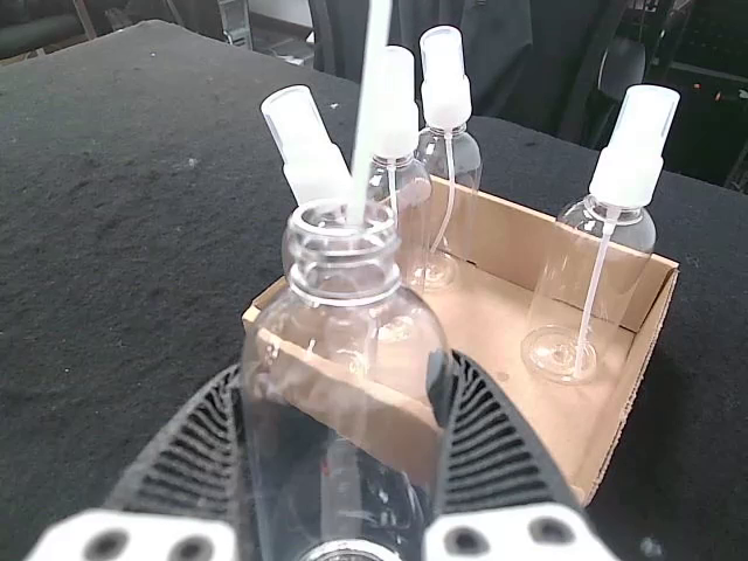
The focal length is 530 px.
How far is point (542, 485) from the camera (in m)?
0.09
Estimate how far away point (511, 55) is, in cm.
62.9
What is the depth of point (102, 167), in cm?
38.0
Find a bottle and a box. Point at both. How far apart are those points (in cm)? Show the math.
Bottle: pixel (601, 248), depth ≈ 21.7 cm
Box: pixel (577, 421), depth ≈ 24.6 cm
Offset across the image ≈ 7.8 cm
Depth offset = 24.6 − 21.7 = 2.9 cm
Distance = √(offset across the image² + depth offset²) = √(7.8² + 2.9²) = 8.3 cm
